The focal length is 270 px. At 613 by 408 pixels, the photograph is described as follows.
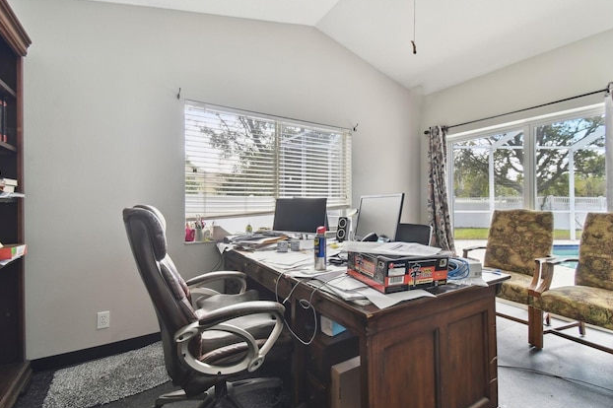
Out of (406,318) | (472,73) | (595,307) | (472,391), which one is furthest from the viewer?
(472,73)

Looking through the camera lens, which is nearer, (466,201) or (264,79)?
(264,79)

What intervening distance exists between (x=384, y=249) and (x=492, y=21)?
2560 mm

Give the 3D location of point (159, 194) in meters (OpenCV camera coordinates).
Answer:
(-1.16, -0.07, 2.15)

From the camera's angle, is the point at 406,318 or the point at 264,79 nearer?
the point at 406,318

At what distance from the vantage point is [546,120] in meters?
2.70

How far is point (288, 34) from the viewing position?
2.72 meters

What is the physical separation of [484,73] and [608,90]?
110 centimetres

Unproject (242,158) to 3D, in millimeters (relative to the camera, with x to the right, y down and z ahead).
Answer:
(-601, -433, 2565)

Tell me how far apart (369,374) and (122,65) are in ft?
8.22

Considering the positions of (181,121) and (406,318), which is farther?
(181,121)

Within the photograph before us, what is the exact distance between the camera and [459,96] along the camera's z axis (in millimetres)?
3294

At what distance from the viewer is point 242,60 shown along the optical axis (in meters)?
2.50

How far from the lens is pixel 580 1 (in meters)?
2.10

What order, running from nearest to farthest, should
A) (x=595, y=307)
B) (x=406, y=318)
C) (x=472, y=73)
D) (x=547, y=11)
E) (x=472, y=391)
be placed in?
(x=406, y=318) → (x=472, y=391) → (x=595, y=307) → (x=547, y=11) → (x=472, y=73)

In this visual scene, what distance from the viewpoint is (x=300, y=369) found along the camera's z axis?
4.49ft

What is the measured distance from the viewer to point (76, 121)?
1876 millimetres

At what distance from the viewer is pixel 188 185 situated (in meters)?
2.30

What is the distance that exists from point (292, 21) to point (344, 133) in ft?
4.09

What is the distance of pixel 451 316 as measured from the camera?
117 centimetres

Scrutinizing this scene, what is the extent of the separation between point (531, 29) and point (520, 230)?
5.91ft

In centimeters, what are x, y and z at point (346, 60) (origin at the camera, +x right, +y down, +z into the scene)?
(46, -166, 313)

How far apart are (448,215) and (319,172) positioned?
168 centimetres
